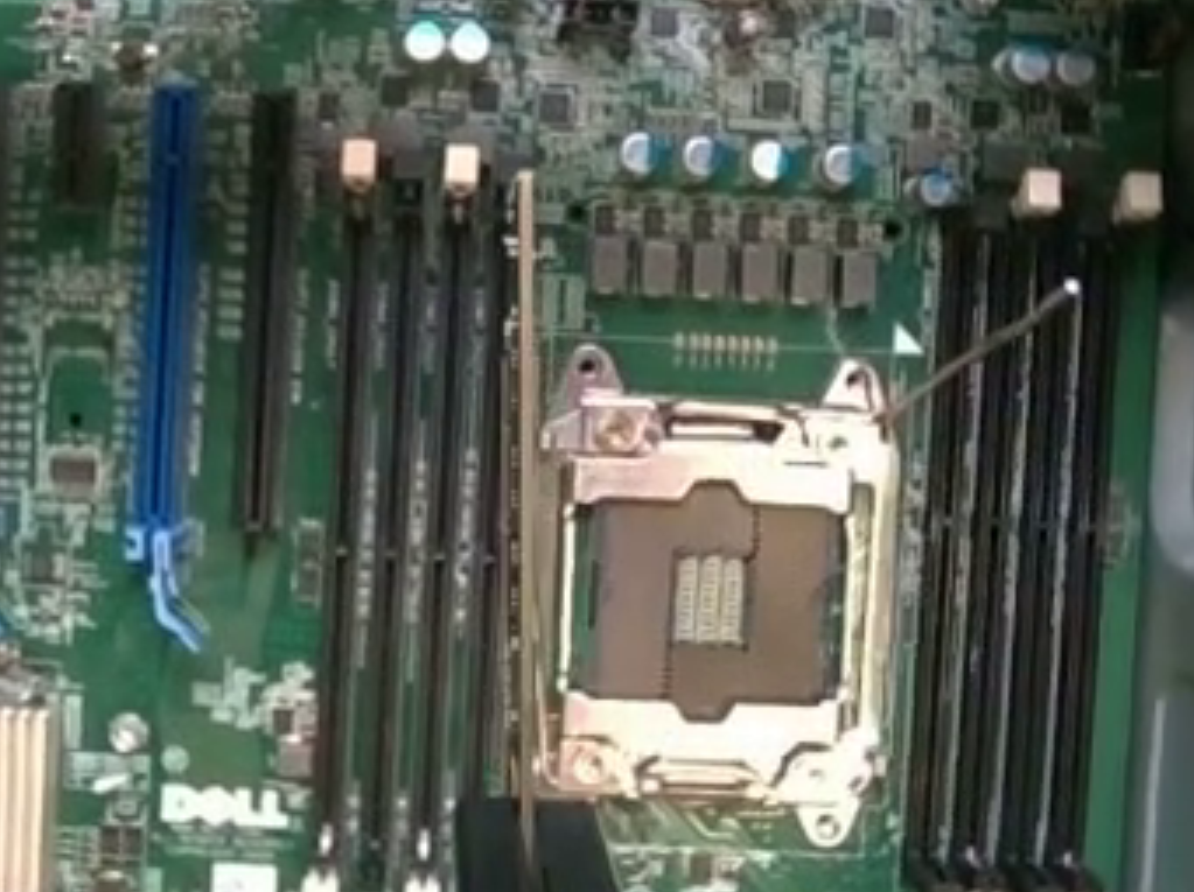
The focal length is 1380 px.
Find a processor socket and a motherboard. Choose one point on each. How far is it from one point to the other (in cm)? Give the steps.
Processor socket: pixel (726, 526), depth ≈ 28.9 cm
Motherboard: pixel (274, 376), depth ≈ 28.3 cm
Gap across the image ≈ 9.9 cm
Depth gap = 28.9 - 28.3 = 0.6 cm
Straight-line distance = √(gap across the image² + depth gap²) = √(9.9² + 0.6²) = 9.9 cm
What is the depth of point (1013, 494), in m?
0.289
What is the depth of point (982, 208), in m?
0.271
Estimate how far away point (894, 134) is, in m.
0.290
